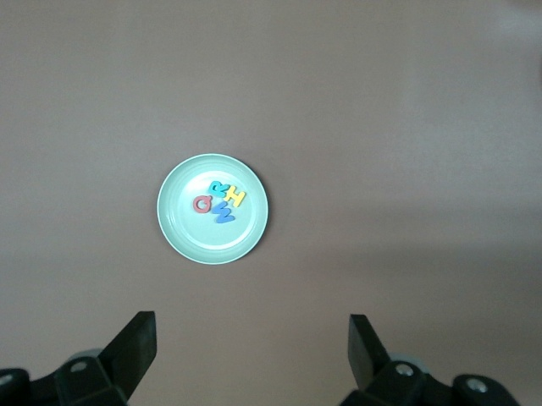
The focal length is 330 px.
sensor-to-point 168,167 distance (cm):
60.8
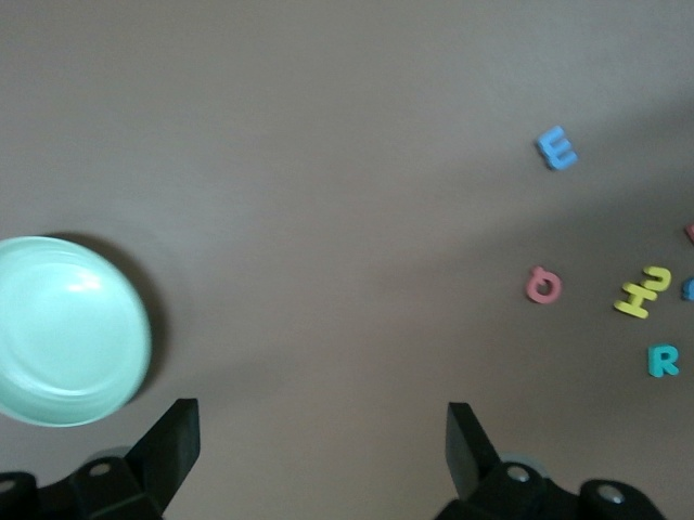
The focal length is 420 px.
sensor-to-point 620,296 distance (cm):
43.7
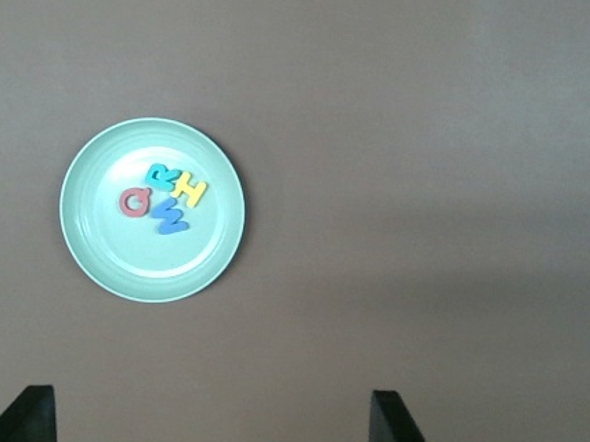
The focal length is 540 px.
sensor-to-point 209,239 distance (cm):
59.0
